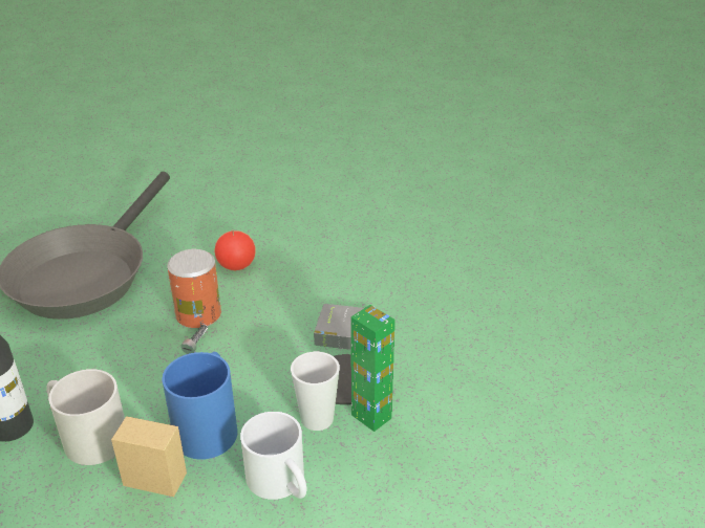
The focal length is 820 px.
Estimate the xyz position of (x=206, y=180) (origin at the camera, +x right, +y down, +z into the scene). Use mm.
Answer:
(-303, -173, 1701)

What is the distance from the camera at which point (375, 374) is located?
1.072 m

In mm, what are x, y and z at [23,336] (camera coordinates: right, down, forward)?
(-524, 116, 1302)

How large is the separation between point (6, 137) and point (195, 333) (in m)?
0.893

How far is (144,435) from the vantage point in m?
1.014

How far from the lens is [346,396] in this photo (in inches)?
46.71

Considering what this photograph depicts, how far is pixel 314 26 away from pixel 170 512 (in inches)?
68.52

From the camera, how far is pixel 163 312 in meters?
1.350

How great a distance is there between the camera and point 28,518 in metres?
1.021

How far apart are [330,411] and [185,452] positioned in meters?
0.203

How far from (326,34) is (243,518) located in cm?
168.3

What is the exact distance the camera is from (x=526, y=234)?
5.028 feet

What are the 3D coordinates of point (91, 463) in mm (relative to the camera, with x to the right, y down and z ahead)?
(-346, 266, 1088)

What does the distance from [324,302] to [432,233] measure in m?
0.284

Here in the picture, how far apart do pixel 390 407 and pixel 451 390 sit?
0.111 meters

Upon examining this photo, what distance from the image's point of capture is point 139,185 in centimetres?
168.6

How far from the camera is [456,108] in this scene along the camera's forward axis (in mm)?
1973

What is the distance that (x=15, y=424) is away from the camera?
1113mm
